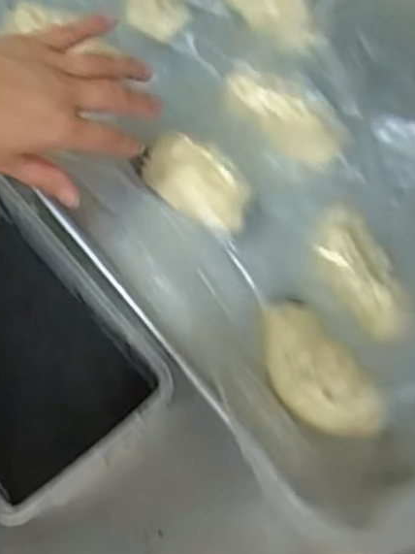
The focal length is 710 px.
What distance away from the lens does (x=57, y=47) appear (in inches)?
17.11

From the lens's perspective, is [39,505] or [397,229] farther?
[397,229]

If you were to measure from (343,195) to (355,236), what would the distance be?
3.1cm

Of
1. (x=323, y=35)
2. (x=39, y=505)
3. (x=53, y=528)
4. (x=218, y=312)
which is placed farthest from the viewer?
(x=323, y=35)

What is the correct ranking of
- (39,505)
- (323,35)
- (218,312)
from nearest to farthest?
(39,505) < (218,312) < (323,35)

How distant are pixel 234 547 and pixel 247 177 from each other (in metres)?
0.262

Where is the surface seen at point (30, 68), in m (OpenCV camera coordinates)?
(-0.103, -0.121, 0.403)

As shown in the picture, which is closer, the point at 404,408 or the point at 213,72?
the point at 404,408

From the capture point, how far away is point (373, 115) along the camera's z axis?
1.754 feet

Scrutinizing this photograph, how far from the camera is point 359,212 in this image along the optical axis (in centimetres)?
51.5

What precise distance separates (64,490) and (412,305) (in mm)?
259

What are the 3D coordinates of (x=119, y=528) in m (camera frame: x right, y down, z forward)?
(-0.059, 0.170, 0.469)

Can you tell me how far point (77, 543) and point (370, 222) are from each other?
0.303m

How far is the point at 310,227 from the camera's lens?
52.0 centimetres

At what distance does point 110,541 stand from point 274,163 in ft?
0.961

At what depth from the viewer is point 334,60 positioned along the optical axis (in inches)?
21.51

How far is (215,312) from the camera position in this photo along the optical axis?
0.508 m

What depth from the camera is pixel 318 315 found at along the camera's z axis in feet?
1.659

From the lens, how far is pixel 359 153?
529 millimetres

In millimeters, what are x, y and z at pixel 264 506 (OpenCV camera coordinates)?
(38, 159, 494)

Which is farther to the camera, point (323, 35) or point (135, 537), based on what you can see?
point (323, 35)

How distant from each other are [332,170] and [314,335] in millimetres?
120

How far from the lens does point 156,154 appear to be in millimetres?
534
